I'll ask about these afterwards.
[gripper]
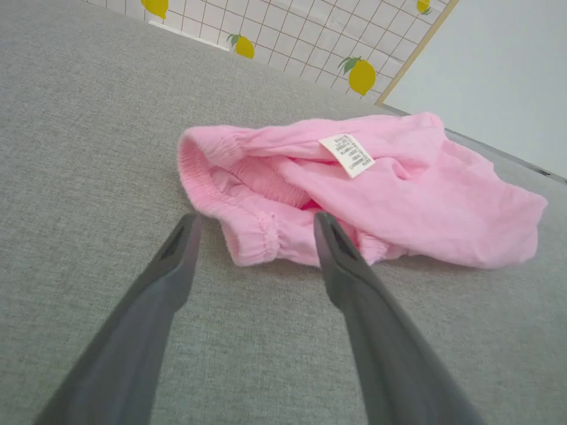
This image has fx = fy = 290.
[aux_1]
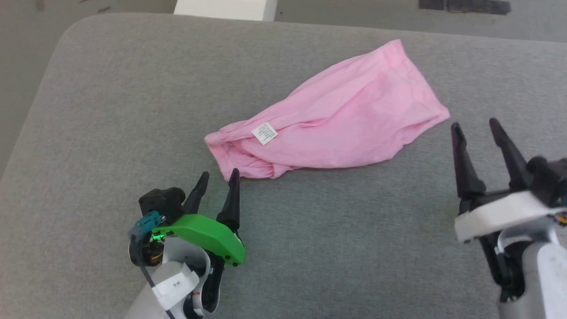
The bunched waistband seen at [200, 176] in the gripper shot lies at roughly 0.157 meters from the camera.
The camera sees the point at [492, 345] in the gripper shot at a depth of 0.198 meters.
